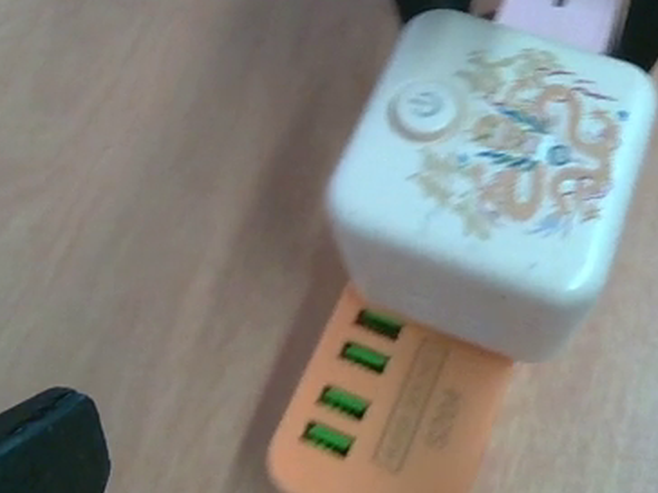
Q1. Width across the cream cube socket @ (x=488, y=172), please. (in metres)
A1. It's about 0.055 metres across.

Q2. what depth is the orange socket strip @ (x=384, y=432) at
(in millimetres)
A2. 172 millimetres.

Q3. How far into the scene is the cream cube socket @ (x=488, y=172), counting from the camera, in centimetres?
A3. About 13.5 centimetres from the camera.

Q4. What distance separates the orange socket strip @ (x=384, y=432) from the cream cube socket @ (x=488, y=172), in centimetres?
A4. Close to 7.6 centimetres.

